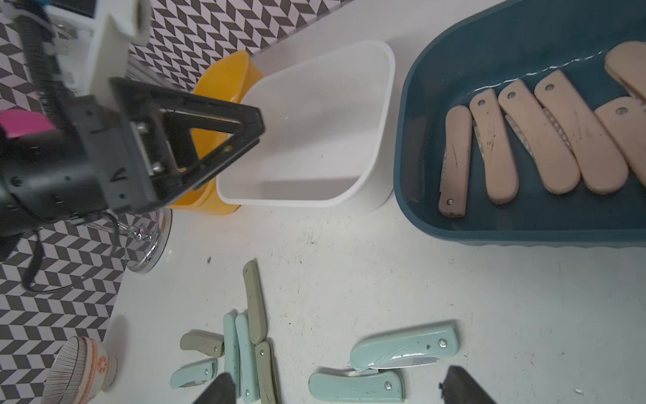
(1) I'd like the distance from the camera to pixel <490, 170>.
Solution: 24.2cm
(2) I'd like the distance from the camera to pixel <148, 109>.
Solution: 16.1cm
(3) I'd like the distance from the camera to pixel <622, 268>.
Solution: 18.9cm
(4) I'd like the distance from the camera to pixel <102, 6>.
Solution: 17.6cm
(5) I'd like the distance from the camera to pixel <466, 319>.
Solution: 22.3cm
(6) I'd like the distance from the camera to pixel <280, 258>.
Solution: 34.2cm
